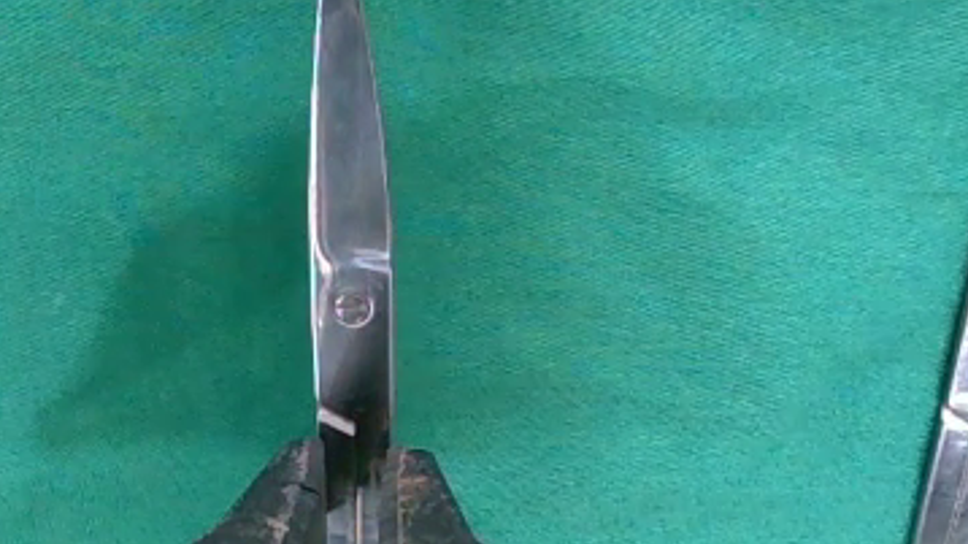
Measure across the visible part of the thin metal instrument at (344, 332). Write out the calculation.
Actual size ~ 1.0 cm
Edges: (313, 333), (394, 332)
Size in the image = sqrt((394 - 313)**2 + (333 - 332)**2) = 81 px
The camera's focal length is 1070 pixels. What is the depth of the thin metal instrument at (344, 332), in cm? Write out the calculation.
Distance from the camera = focal length * actual size / size in the image = 1070 * 1.0 / 81 = 13.2 cm
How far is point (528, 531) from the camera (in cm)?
17.6
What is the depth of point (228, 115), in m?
0.147
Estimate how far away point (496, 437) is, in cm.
16.7
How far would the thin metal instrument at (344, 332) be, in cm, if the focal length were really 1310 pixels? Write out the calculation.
Distance from the camera = focal length * actual size / size in the image = 1310 * 1.0 / 81 = 16.2 cm
